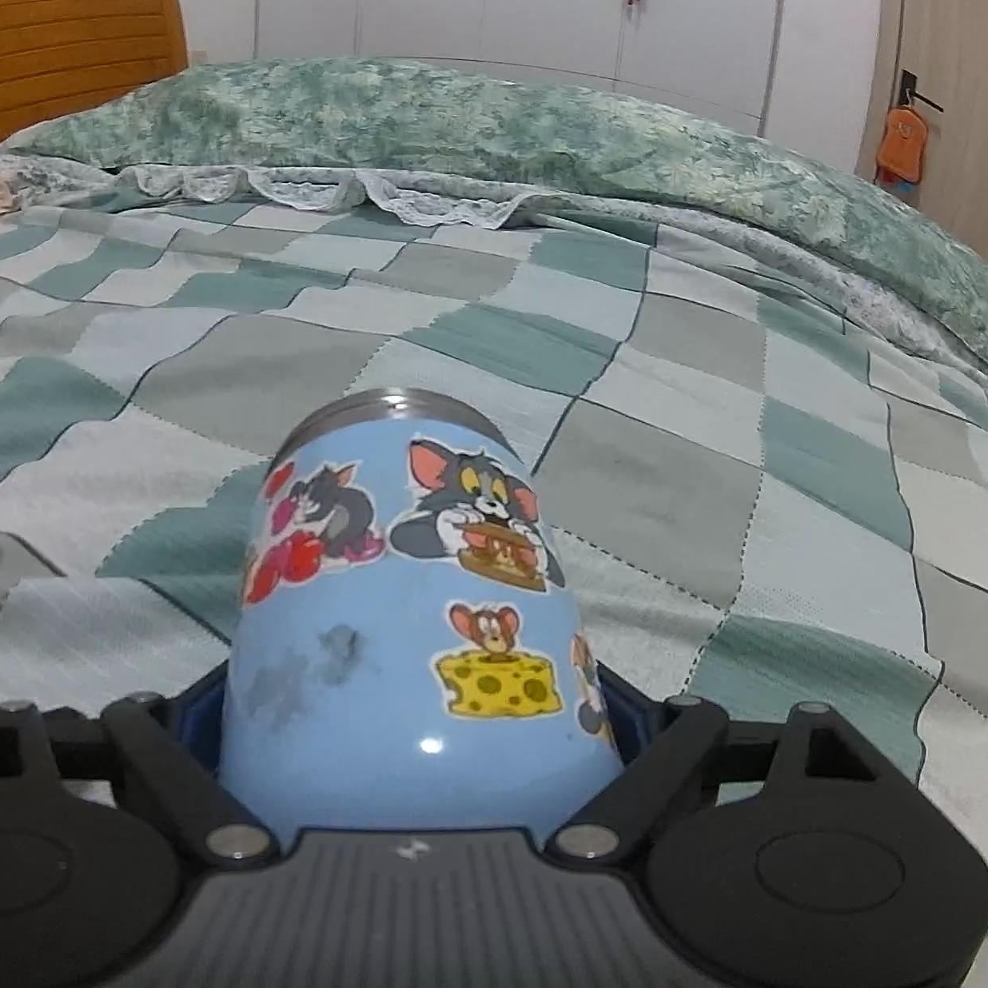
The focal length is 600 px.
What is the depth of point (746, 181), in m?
0.47
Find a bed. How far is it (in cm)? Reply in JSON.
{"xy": [695, 396], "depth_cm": 30.5}
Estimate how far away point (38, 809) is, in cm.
5.4
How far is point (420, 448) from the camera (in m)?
0.11
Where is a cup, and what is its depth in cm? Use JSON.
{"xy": [406, 588], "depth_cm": 9.0}
